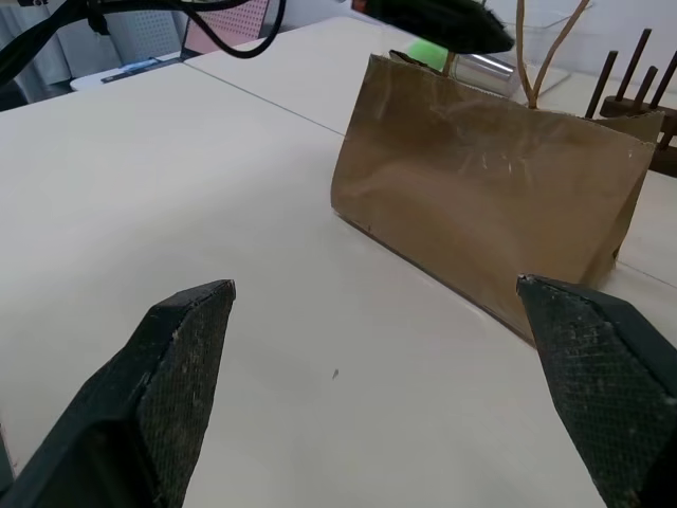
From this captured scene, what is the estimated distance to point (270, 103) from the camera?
53.8cm

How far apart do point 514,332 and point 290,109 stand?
38.3 centimetres

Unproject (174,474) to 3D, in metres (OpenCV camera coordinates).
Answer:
(-0.026, 0.036, 0.067)

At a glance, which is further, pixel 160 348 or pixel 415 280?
pixel 415 280

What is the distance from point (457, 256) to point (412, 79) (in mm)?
122

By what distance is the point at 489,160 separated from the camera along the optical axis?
0.253 m

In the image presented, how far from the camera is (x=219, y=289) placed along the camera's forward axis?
9.3cm

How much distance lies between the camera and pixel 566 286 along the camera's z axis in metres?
0.087

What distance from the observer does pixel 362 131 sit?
0.315 m

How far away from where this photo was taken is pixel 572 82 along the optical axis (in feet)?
1.883

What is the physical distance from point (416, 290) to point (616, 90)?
18.63 inches

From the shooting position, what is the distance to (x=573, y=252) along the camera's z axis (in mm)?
228

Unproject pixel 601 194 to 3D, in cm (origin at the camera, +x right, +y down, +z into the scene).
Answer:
(13.9, -3.1, 21.5)

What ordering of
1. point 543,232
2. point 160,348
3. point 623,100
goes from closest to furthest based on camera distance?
point 160,348 < point 543,232 < point 623,100

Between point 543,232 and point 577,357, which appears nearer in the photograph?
point 577,357

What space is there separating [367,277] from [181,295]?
0.225m

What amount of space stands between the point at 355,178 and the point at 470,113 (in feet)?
0.333

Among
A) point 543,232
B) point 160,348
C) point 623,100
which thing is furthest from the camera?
point 623,100

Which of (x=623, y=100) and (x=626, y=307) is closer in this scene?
(x=626, y=307)

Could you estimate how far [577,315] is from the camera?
7.9 centimetres

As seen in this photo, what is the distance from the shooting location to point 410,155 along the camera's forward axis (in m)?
0.290

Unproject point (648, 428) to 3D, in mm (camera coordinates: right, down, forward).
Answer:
(46, 26, 61)

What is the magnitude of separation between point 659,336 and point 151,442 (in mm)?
82
